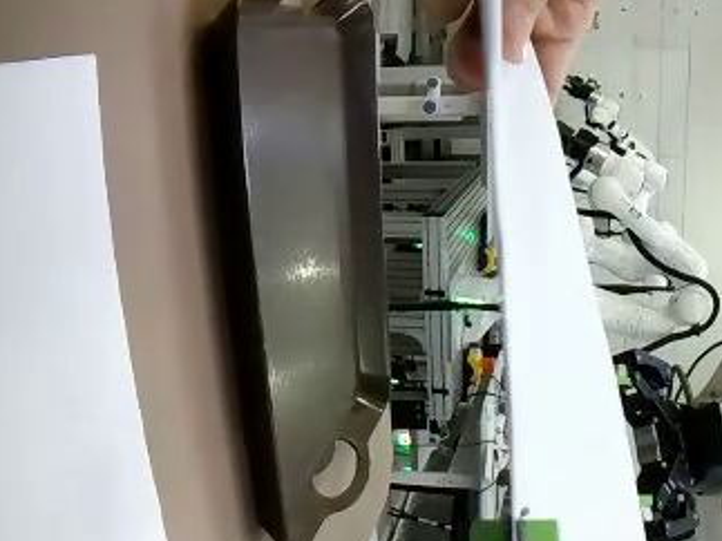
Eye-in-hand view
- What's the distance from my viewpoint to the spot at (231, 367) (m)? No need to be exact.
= 0.51
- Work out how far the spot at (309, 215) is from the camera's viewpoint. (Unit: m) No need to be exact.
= 0.64
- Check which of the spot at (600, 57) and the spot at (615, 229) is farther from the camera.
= spot at (600, 57)
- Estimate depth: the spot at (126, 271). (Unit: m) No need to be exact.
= 0.39
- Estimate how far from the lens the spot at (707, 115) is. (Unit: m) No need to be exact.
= 4.82
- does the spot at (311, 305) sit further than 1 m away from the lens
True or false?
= False
